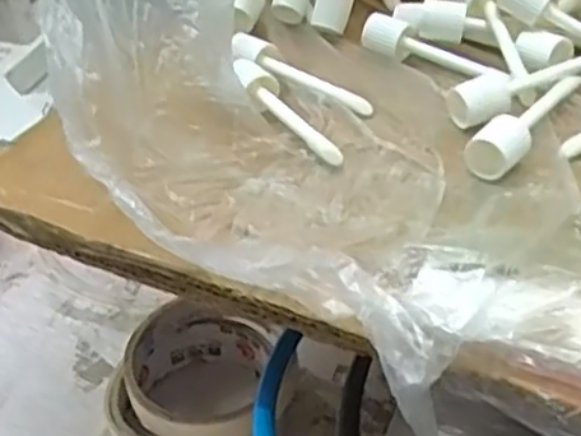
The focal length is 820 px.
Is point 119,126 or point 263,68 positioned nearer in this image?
point 119,126

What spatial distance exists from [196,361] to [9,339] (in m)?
0.114

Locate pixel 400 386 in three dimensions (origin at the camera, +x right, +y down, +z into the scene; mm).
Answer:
(30, 46, 225)

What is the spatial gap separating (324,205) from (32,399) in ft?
0.735

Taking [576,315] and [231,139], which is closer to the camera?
[576,315]

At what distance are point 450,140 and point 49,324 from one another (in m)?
0.275

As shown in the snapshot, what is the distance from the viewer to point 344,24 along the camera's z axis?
42.4 cm

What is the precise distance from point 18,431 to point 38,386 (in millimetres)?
29

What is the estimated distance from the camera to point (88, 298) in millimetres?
500

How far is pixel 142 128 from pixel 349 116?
8.7 cm

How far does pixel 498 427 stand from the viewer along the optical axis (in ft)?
0.826

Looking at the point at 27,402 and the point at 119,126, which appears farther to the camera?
the point at 27,402

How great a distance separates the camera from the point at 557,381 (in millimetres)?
225

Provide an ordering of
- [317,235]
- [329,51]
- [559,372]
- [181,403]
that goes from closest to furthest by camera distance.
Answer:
[559,372] → [317,235] → [329,51] → [181,403]

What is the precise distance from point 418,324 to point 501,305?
2.7 cm

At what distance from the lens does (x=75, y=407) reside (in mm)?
434

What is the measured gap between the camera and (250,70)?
0.372 meters

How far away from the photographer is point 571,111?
1.131 ft

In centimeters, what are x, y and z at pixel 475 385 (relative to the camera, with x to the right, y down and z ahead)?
(5.4, 4.9, 23.9)

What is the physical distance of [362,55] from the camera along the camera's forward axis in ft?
1.305

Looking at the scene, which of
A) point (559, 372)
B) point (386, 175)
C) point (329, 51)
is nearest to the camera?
point (559, 372)

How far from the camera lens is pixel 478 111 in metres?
0.336

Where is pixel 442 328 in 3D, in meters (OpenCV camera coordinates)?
(0.042, 0.031, 0.227)
